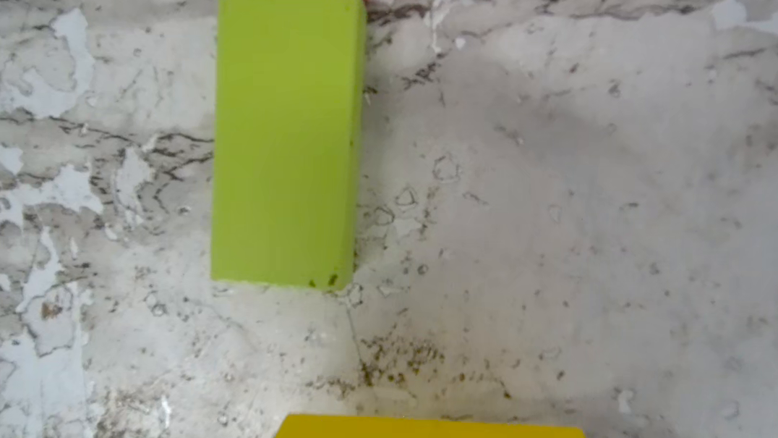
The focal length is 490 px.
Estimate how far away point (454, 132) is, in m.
0.117
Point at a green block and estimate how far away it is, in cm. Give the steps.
Location: (292, 32)
Edges: (216, 131), (358, 139)
Size in pixels = sqrt((358 - 216)**2 + (139 - 131)**2) = 142 px
Actual size ~ 3.1 cm
Depth = focal length * actual size / size in pixels = 490 * 3.1 / 142 = 10.7 cm
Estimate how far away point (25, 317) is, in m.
0.124
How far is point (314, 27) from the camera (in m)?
0.102
